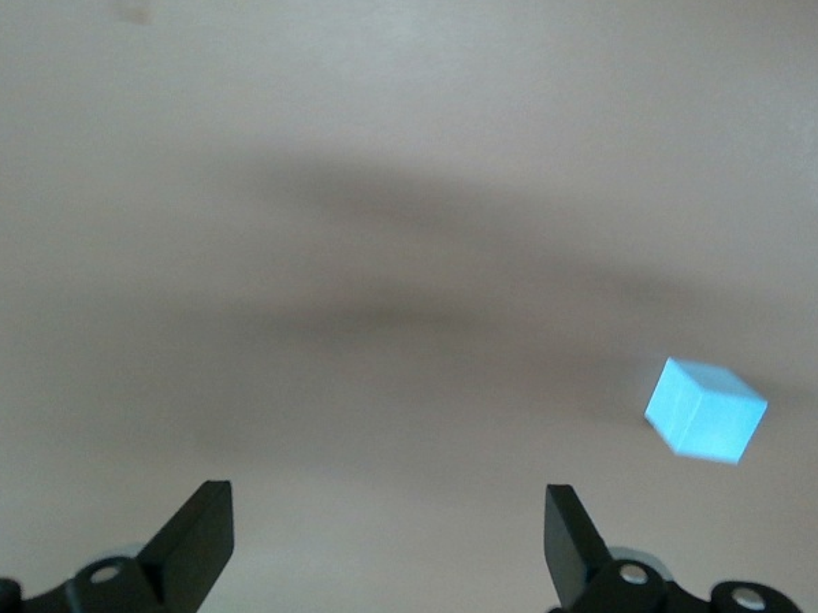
Only counting the approach direction, the blue block is forward of the fingertip plane by 26.9 cm.
Lining my fingers up with the blue block takes a sideways move of 24.2 cm to the right.
